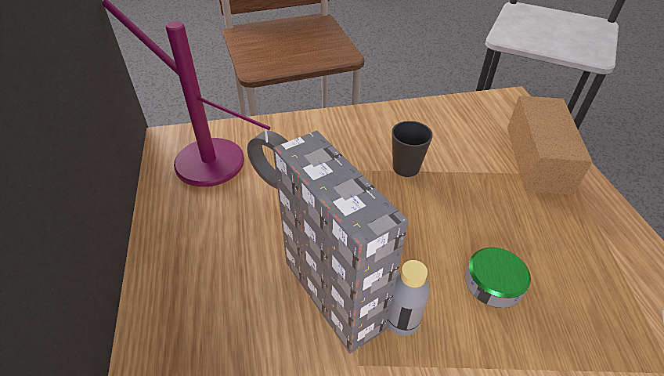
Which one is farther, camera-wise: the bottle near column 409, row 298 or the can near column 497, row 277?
the can

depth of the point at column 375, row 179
0.796 metres

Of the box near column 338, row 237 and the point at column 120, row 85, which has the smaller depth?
the box near column 338, row 237

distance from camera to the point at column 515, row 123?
0.855 metres

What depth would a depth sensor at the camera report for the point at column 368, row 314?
0.521 metres

